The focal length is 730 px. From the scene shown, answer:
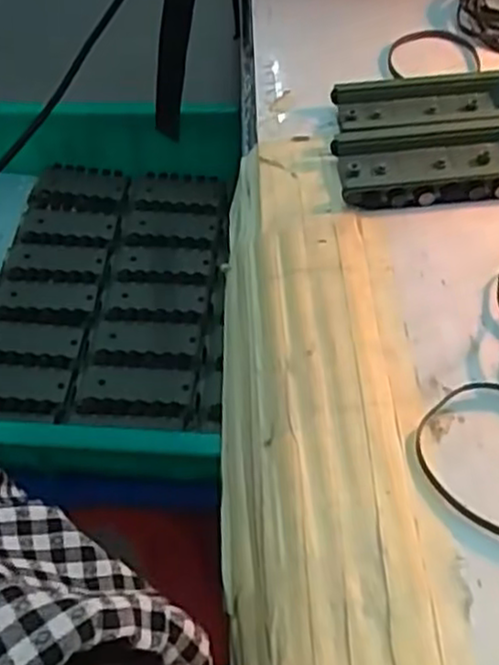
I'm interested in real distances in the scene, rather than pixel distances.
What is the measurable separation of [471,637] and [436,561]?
0.95 inches

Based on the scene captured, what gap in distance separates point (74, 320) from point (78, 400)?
8.4cm

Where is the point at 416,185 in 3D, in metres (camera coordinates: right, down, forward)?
(0.081, -0.072, 0.356)

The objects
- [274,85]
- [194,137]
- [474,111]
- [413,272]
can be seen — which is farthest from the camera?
[194,137]

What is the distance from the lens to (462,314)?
322 mm

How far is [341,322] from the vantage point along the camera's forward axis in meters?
0.313

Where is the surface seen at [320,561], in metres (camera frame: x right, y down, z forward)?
(0.023, 0.076, 0.252)

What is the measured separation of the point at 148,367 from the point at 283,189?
0.246m

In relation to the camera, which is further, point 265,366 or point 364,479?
point 265,366

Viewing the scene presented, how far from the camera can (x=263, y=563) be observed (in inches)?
10.19

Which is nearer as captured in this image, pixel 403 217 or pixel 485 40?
pixel 403 217

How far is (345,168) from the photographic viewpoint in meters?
0.369

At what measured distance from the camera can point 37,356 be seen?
58.6cm

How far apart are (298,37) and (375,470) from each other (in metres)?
0.314

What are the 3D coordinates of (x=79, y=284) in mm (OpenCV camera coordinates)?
(-150, -43, 638)

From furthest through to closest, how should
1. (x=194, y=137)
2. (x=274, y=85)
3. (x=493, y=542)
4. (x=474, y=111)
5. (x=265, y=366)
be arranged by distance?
(x=194, y=137) → (x=274, y=85) → (x=474, y=111) → (x=265, y=366) → (x=493, y=542)

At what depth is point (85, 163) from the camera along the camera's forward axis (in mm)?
721

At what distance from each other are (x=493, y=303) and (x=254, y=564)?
0.153 m

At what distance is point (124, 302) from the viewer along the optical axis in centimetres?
62.3

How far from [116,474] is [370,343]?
0.254m

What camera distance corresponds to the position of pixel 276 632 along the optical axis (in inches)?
9.66

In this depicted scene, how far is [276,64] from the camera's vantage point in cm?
44.7

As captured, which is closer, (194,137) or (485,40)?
(485,40)
